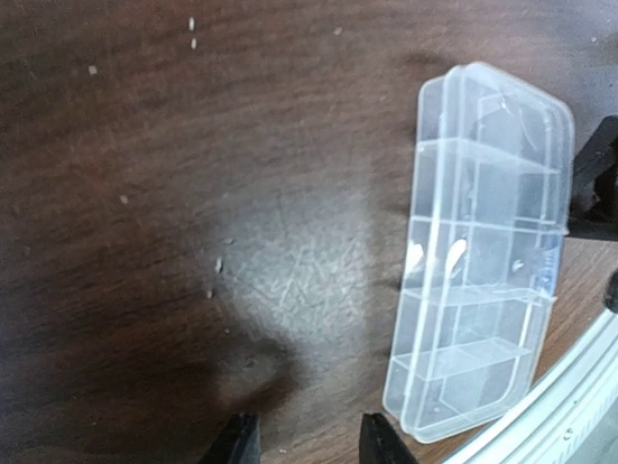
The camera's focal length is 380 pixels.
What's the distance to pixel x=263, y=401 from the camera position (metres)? 0.109 metres.
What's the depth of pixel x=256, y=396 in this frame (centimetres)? 10.8 centimetres.
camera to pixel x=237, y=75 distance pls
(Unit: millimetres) 95 millimetres.
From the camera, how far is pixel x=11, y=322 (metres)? 0.076 metres.
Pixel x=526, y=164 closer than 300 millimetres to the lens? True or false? True.
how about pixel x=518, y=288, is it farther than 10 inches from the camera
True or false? False.
